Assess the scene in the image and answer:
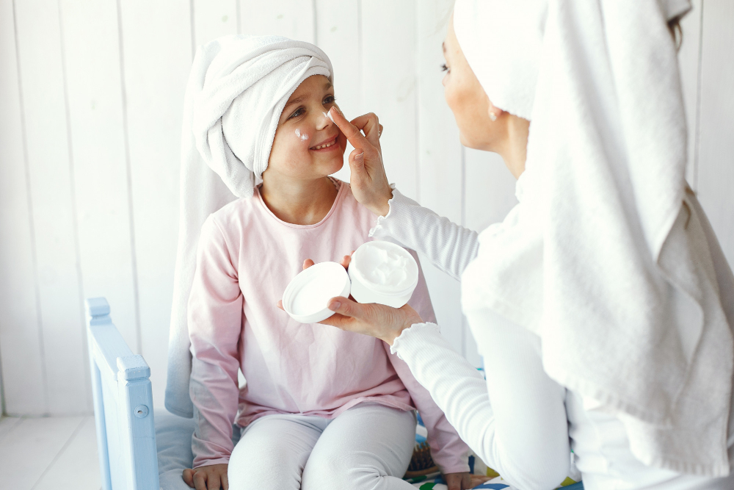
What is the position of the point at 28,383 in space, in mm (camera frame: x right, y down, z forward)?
(-1162, 475, 2057)

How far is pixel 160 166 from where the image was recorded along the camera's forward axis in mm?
1906

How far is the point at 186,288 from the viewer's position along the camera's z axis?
4.50 ft

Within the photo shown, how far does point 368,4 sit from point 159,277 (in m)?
1.10

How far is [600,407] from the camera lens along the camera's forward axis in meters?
0.63

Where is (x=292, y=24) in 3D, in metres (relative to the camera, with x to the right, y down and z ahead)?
(-0.23, -0.67, 1.82)

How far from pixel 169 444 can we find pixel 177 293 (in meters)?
0.33

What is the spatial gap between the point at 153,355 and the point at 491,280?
5.42 ft

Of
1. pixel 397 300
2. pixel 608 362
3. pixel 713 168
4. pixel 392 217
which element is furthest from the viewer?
pixel 713 168

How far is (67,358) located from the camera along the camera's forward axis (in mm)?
2047

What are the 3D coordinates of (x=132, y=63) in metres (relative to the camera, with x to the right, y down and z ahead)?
(-0.73, -0.56, 1.86)

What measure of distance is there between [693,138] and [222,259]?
1.42 meters

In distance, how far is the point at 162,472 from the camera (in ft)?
3.94

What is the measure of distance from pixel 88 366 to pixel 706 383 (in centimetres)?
195

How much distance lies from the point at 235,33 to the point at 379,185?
93 cm

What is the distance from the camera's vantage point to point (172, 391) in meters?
1.36

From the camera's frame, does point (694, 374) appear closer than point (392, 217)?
Yes

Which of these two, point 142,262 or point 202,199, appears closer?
point 202,199

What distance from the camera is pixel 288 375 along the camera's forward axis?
128cm

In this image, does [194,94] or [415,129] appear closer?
[194,94]

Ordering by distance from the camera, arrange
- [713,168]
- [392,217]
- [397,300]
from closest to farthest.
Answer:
1. [397,300]
2. [392,217]
3. [713,168]

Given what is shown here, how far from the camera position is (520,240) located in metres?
0.67

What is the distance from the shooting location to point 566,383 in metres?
0.61
